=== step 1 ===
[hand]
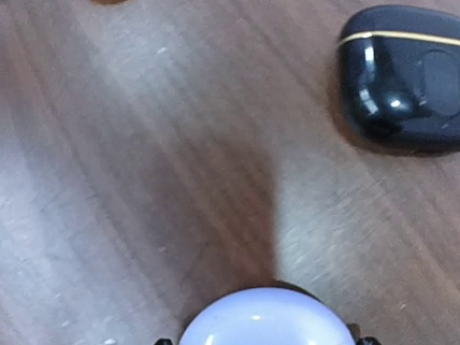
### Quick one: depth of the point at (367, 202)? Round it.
It's about 10 cm away.

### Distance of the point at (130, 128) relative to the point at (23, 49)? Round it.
Looks like 6 cm.

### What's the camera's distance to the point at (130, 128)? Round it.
The point at (130, 128) sits about 11 cm away.

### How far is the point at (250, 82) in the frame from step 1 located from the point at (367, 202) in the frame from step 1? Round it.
5 cm

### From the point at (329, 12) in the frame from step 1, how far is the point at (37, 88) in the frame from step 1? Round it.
My estimate is 11 cm.

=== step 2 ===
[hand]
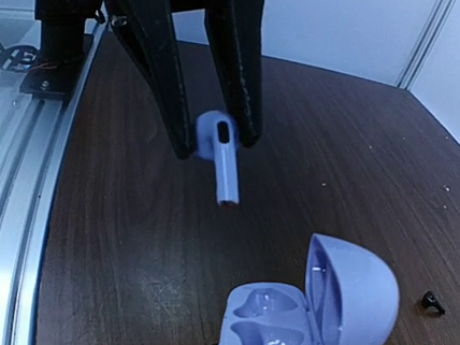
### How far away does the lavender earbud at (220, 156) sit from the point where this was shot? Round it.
Somewhere near 10 cm.

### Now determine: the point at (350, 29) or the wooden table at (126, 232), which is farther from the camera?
The point at (350, 29).

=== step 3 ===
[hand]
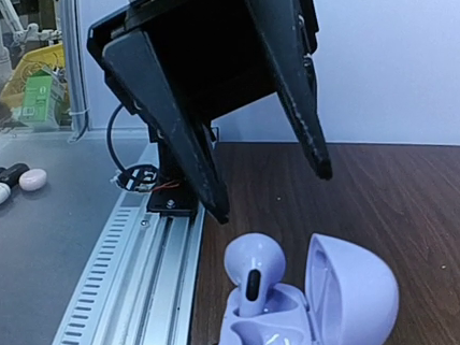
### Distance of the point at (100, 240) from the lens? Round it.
That's 43 cm.

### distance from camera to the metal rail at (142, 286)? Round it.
36 cm from the camera.

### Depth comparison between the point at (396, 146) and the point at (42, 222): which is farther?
The point at (396, 146) is farther.

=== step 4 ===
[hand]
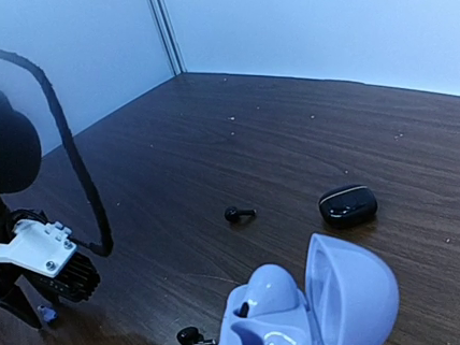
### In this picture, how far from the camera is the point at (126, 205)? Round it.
47 cm or so.

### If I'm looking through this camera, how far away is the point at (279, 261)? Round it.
I'd say 32 cm.

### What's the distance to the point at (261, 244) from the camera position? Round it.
I'd say 34 cm.

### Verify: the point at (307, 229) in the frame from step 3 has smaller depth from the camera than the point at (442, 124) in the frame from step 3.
yes

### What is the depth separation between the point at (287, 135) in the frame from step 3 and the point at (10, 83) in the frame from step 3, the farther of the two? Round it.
It's 14 cm deeper.

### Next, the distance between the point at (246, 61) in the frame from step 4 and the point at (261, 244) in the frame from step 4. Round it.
It comes to 54 cm.

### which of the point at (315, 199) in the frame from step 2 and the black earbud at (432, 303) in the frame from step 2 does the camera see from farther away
The point at (315, 199) in the frame from step 2 is the more distant one.

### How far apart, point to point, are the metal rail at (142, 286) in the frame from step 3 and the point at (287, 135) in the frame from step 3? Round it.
Roughly 46 cm in a straight line.

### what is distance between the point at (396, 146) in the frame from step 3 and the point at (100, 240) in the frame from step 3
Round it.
I get 57 cm.

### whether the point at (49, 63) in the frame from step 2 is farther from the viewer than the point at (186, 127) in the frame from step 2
yes

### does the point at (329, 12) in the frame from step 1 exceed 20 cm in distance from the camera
no

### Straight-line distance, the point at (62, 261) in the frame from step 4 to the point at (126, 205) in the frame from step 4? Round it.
Estimated: 22 cm.

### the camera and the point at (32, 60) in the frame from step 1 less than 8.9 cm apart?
no

